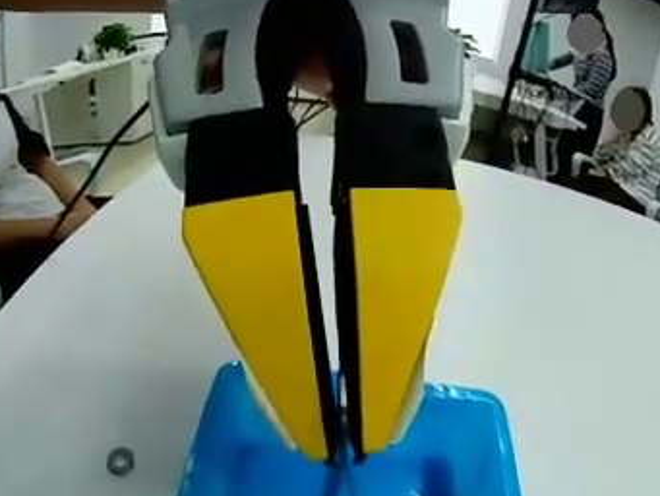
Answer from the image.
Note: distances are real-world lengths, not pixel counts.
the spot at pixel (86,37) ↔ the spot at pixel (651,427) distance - 4.477 meters
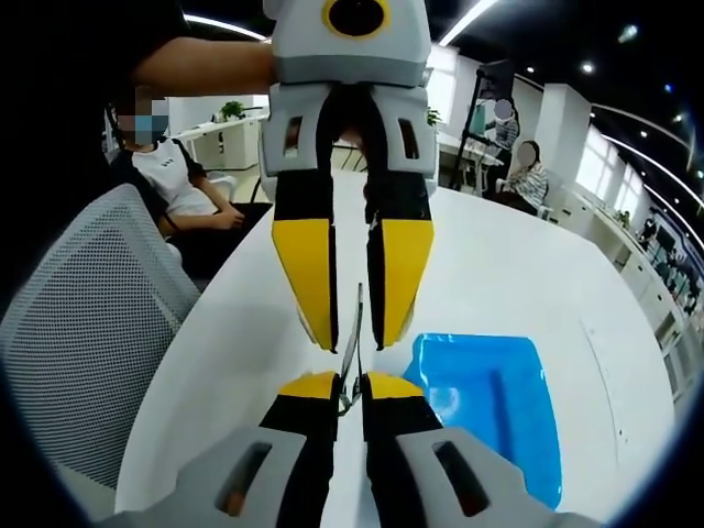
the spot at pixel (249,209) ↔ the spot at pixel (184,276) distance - 0.670 meters
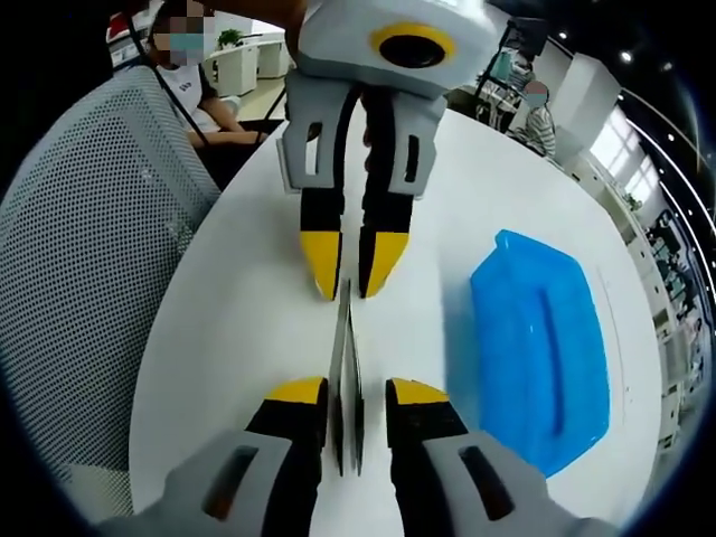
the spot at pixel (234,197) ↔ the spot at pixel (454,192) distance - 0.235 meters
